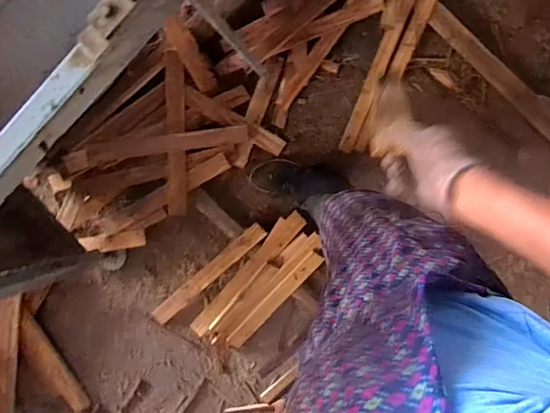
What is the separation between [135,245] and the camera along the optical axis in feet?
4.804

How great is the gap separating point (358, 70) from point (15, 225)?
1.057m

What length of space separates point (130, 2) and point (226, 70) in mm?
773

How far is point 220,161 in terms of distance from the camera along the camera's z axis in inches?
53.20

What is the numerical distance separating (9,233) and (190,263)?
20.04 inches

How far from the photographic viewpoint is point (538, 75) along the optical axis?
1.172 m

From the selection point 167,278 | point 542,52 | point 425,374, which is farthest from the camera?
point 167,278

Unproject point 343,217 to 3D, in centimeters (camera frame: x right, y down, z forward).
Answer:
(12.2, 2.0, 73.4)

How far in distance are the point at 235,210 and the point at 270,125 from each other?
0.298 metres

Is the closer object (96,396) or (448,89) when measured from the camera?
(448,89)

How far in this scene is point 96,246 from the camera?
1.496 metres

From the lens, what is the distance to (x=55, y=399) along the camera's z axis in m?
1.620

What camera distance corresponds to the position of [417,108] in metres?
1.293

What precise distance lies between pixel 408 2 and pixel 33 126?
3.275 feet

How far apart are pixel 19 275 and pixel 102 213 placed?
0.457 m

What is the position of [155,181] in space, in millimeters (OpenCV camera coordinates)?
(-373, -77, 1391)

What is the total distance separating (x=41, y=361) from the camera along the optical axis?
1.582 m

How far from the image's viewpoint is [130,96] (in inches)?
52.51

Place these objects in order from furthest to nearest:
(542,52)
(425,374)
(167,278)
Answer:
(167,278), (542,52), (425,374)

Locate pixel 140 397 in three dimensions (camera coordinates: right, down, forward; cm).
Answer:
(-47.5, 68.6, 154.8)

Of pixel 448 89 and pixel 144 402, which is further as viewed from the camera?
pixel 144 402

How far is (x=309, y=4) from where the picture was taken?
1265 mm
